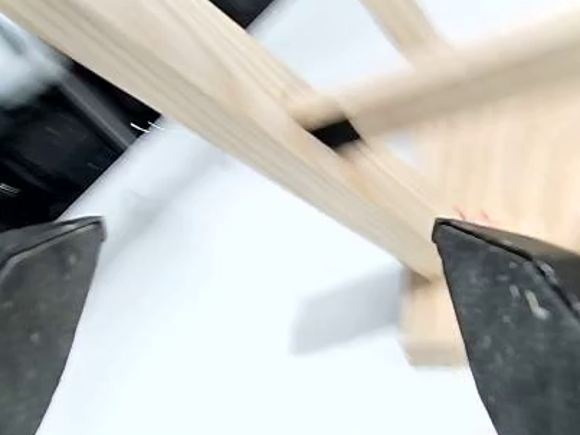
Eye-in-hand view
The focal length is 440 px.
farther from viewpoint pixel (526, 154) vs pixel (479, 385):
pixel (526, 154)
farther from viewpoint pixel (88, 264) vs pixel (23, 378):
pixel (88, 264)
lens-to-pixel (505, 317) distance:
0.075 m
pixel (51, 228) camera depth:
0.080 m
lens-to-pixel (58, 245) distance:
0.077 m
real distance pixel (23, 378) to pixel (88, 264):
0.028 m
range pixel (58, 245) to pixel (526, 154):
0.243 m
